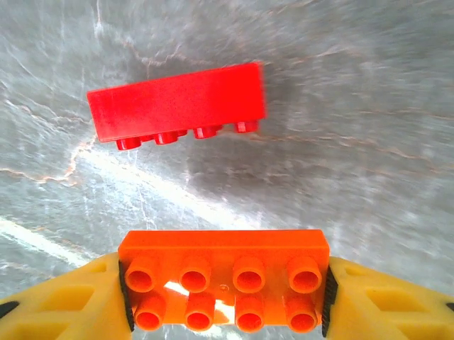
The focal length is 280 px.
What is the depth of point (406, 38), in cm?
11.3
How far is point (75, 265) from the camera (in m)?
0.161
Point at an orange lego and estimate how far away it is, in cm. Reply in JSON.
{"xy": [223, 280], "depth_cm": 8.3}
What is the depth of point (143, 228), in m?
0.149
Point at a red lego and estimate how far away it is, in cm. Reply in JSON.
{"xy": [178, 105], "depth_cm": 9.8}
